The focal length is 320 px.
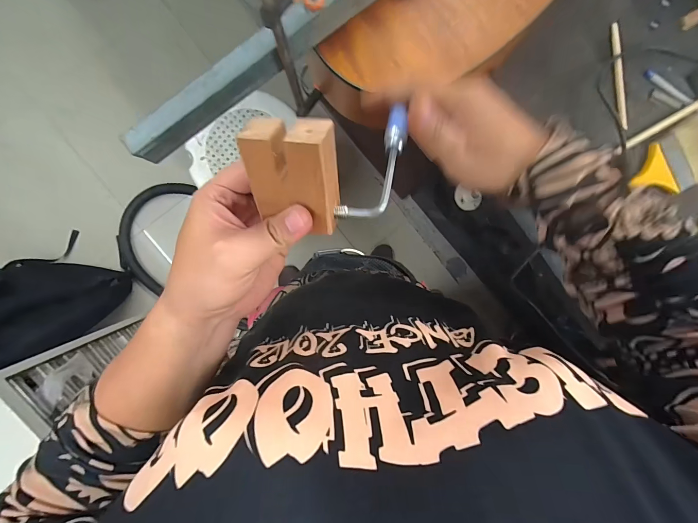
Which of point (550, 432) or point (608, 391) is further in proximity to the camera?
point (608, 391)

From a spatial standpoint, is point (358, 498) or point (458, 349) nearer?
point (358, 498)

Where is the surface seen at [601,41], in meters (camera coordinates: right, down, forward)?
(0.424, -0.369, 0.534)

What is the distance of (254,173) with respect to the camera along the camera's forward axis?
190 mm

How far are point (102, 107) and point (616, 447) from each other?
1.58 m

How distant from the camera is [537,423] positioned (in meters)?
0.15

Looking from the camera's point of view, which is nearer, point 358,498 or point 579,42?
point 358,498

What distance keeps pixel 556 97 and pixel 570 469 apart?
59.6 cm

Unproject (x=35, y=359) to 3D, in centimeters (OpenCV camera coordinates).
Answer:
(-62.2, 19.4, 63.2)

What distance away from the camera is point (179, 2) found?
1.23 m

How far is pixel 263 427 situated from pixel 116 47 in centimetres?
156.0

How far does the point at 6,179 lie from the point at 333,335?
4.854ft

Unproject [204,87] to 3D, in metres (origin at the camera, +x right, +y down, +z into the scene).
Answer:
(-0.161, -0.193, 0.354)

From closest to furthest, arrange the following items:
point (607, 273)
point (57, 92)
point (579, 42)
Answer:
point (607, 273), point (579, 42), point (57, 92)

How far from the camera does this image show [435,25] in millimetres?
405

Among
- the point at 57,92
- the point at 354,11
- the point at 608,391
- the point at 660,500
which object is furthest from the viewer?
the point at 57,92

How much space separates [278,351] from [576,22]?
2.282ft

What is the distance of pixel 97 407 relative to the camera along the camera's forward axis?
22.8 centimetres

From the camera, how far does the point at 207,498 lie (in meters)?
0.14

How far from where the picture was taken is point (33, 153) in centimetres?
110.2

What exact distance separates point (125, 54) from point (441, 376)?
5.191 ft

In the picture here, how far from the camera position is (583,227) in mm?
240

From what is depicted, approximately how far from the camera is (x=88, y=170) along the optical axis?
1166 millimetres
